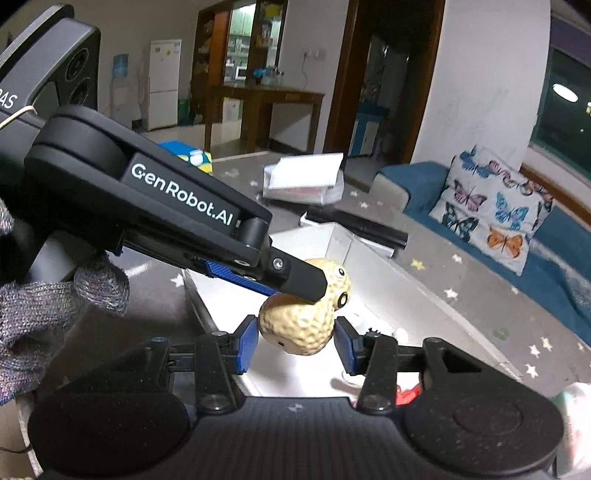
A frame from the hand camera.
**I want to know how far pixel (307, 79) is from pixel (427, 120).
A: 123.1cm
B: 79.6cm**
A: 123.1cm

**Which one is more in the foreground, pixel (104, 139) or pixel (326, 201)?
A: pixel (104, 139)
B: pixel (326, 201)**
A: pixel (104, 139)

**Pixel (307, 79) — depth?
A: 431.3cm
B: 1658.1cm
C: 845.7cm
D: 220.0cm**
D: 220.0cm

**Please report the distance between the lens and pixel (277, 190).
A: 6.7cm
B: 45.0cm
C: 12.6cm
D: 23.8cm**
B: 45.0cm

